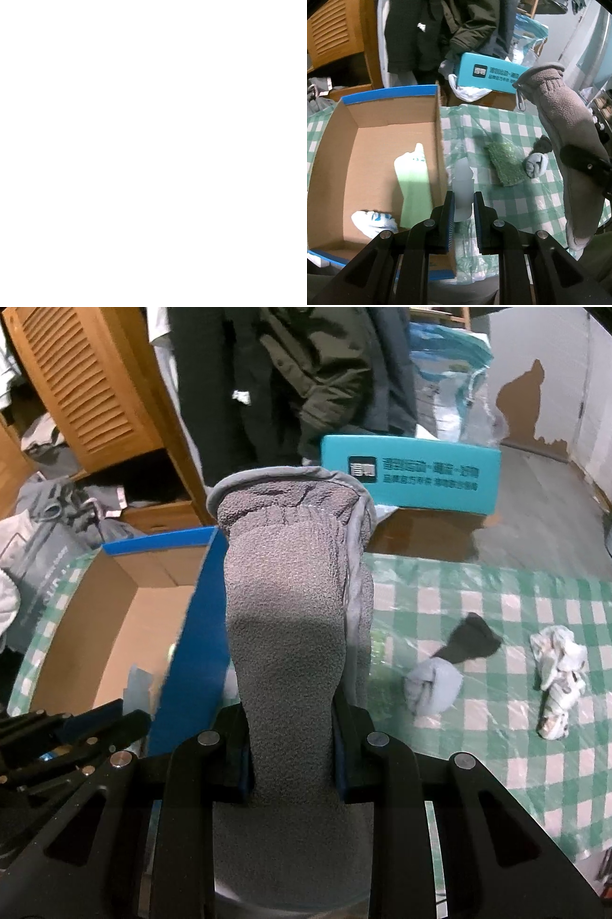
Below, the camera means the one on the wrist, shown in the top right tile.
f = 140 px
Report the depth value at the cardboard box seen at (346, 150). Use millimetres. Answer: 256
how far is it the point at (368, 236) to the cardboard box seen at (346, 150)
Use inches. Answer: 8
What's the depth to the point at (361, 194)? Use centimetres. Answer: 24
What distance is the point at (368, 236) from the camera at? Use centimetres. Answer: 17
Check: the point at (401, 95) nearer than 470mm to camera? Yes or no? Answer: yes
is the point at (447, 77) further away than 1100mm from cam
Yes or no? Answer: no
